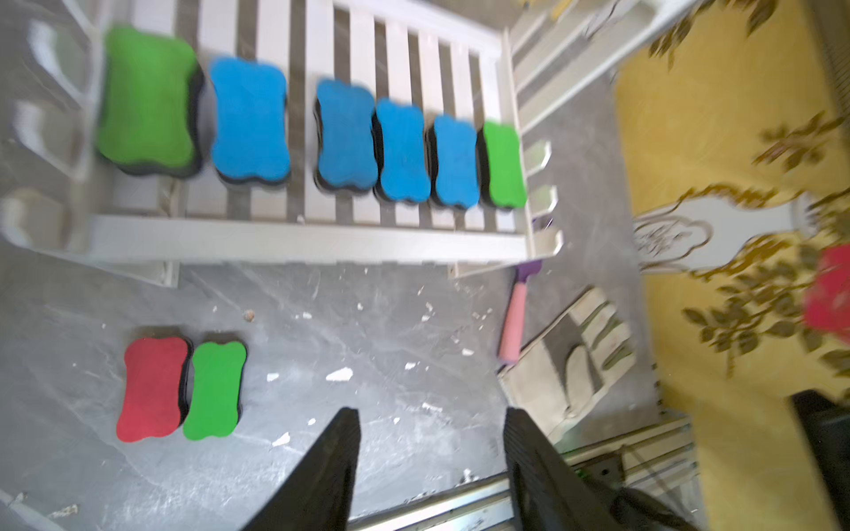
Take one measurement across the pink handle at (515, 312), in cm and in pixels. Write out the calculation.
Physical size ≈ 10.4 cm
Edge pixels: (507, 363), (520, 282)
Apparent size = √((520 − 507)² + (363 − 282)²) = 82 px
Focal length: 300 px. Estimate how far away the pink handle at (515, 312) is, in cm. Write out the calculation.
Depth = focal length × physical size ÷ apparent size = 300 × 10.4 ÷ 82 = 38.0 cm
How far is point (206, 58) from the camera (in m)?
0.18
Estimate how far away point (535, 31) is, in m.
0.28
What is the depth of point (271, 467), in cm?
27.0
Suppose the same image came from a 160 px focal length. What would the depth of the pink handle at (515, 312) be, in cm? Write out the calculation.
Depth = focal length × physical size ÷ apparent size = 160 × 10.4 ÷ 82 = 20.3 cm
